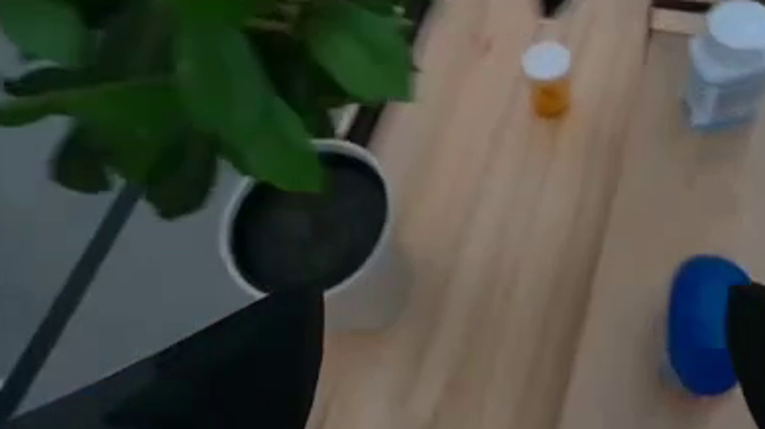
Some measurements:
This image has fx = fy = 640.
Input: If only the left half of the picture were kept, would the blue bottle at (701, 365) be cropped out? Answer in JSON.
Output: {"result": "yes"}
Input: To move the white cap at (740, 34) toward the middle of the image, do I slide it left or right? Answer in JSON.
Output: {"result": "left"}
